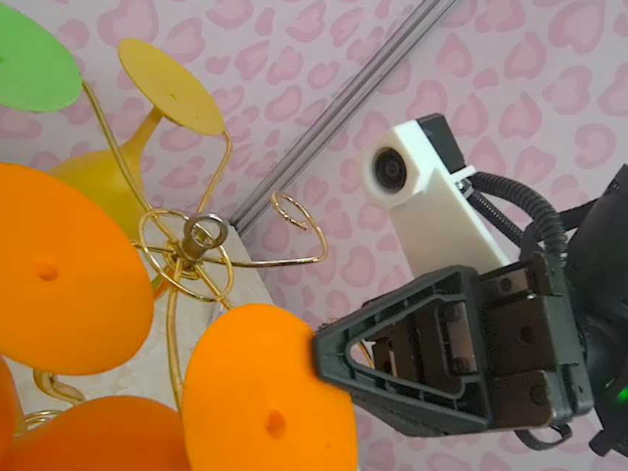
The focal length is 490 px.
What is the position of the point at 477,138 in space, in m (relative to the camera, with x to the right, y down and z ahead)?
(0.258, -0.138, 0.803)

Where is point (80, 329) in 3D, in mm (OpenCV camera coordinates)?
(-75, 29, 155)

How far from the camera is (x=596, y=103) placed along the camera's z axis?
72.2 centimetres

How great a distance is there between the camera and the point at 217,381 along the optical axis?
144 millimetres

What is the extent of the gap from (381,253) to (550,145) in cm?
30.5

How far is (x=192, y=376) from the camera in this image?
13.9 centimetres

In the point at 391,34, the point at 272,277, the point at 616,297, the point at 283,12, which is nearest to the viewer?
the point at 616,297

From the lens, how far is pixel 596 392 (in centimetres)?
26.3

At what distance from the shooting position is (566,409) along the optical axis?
7.33 inches

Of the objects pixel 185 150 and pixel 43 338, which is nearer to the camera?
pixel 43 338

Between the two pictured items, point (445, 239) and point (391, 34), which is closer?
point (445, 239)

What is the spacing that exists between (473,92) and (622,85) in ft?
0.664

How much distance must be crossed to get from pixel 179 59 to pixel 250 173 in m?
0.295

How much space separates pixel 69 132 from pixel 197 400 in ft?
2.032

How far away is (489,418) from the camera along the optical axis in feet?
0.646

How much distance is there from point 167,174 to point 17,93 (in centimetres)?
60.7

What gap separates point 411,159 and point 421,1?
690 mm

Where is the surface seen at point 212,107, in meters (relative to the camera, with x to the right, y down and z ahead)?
(-0.068, -0.078, 0.339)

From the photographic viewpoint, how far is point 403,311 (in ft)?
0.661

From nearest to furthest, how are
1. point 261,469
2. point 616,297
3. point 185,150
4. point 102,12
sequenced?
point 261,469
point 616,297
point 102,12
point 185,150

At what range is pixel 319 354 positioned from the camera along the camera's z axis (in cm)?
17.7

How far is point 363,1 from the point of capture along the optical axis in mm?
768

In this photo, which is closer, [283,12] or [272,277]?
[283,12]
